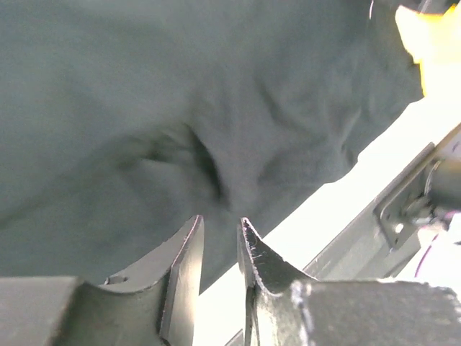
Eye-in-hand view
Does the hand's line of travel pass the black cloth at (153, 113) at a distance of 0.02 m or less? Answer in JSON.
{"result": false}

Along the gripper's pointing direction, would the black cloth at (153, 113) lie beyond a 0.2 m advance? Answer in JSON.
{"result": false}

